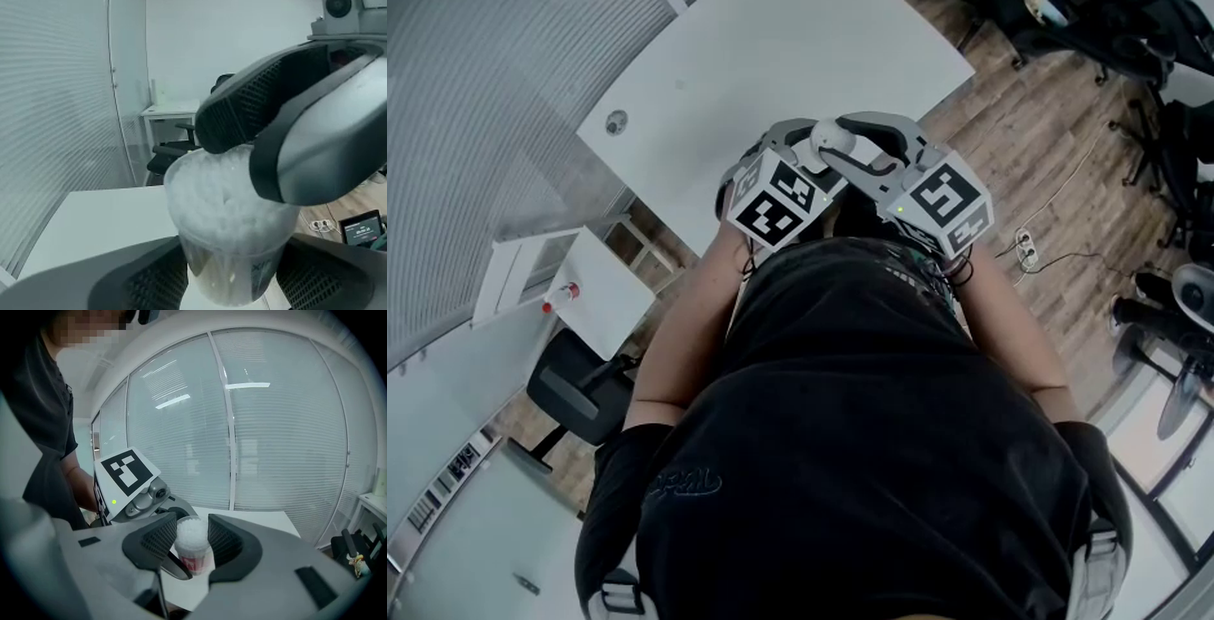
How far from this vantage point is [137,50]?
1.57m

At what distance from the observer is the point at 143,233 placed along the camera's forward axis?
0.44 meters

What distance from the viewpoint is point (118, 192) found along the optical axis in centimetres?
61.5

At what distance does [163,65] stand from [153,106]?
57.4 centimetres

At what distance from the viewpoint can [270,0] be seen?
1740 millimetres

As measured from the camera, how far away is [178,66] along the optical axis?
2.06 meters

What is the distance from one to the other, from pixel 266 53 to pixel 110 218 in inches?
103.35

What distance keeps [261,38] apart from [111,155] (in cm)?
238.4

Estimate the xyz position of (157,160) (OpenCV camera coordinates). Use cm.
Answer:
(-28.8, 4.0, 137.4)

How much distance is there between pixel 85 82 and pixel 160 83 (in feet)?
4.45

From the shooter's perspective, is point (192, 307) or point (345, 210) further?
point (345, 210)

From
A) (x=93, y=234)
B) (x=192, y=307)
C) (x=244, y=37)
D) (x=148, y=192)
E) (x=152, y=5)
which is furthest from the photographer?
(x=244, y=37)

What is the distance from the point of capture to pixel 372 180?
4.850 ft

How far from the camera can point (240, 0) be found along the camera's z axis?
1749 mm

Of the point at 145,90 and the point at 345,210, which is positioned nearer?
the point at 345,210

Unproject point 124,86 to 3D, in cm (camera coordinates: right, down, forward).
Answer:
(-55.8, -53.4, 127.7)

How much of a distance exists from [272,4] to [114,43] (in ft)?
7.49

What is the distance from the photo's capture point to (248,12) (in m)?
1.82

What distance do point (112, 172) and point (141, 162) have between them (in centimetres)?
58.9

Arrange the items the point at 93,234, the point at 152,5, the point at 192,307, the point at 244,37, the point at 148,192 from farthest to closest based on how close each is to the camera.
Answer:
1. the point at 244,37
2. the point at 152,5
3. the point at 148,192
4. the point at 93,234
5. the point at 192,307

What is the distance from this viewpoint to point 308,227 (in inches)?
44.31

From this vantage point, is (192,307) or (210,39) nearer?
(192,307)

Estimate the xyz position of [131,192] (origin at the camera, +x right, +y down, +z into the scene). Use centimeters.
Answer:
(-23.0, 13.4, 60.9)
